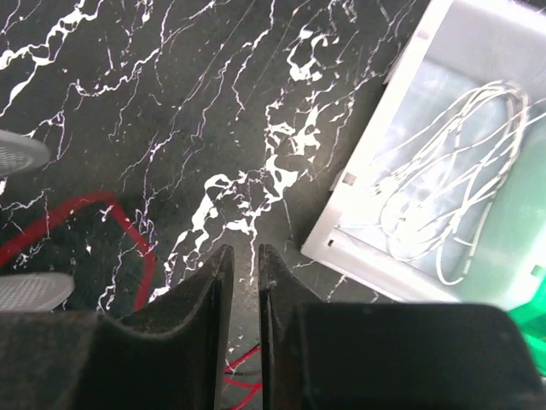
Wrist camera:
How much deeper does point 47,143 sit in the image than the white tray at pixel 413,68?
Behind the white tray at pixel 413,68, at a greater camera distance, sits point 47,143, by 102 millimeters.
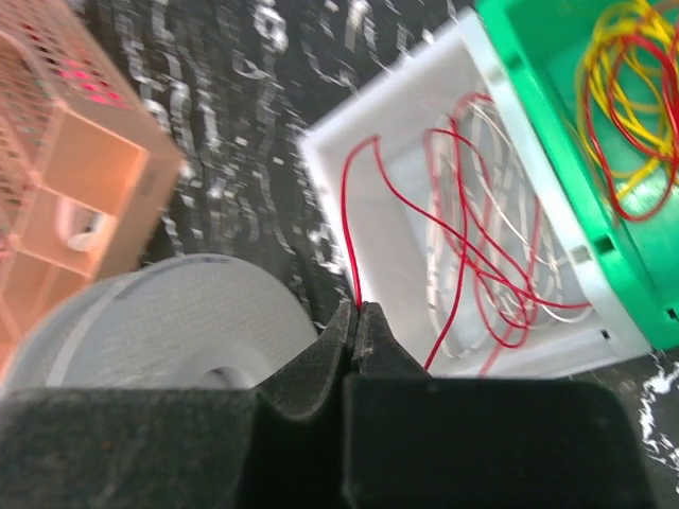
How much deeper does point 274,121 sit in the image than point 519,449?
Behind point 519,449, at a greater camera distance, sits point 274,121, by 362 millimeters.
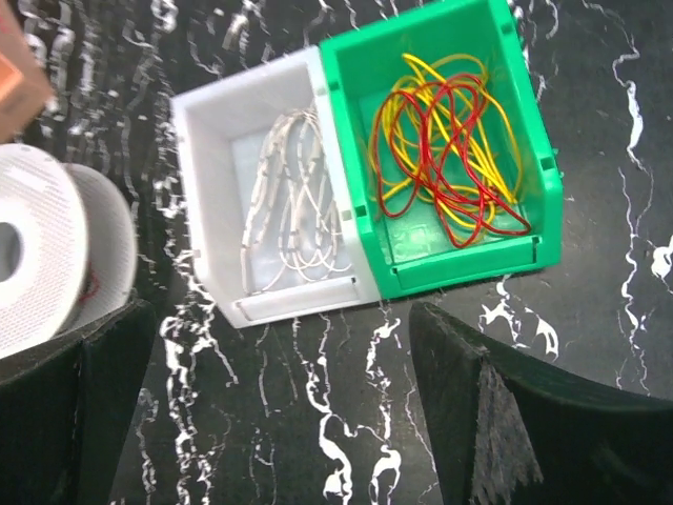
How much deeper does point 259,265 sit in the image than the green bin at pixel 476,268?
Behind the green bin at pixel 476,268, at a greater camera distance, sits point 259,265, by 73 millimeters.
